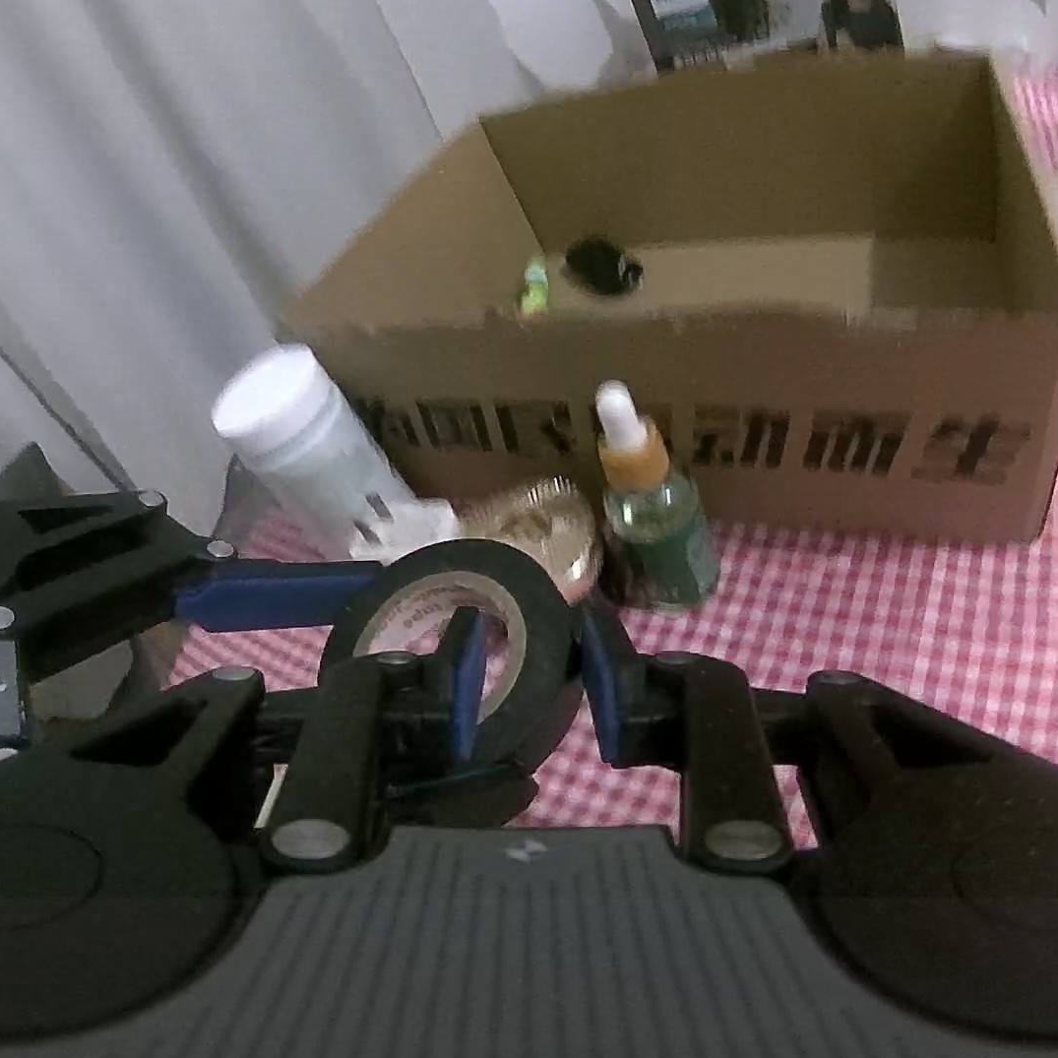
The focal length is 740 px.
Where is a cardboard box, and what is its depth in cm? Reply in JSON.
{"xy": [852, 328], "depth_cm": 18.7}
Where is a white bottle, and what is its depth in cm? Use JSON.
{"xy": [283, 416], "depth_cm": 27.9}
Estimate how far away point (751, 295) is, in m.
0.380
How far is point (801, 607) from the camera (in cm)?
25.0
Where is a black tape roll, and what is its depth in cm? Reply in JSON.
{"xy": [525, 718], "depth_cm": 13.5}
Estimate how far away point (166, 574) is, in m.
0.158
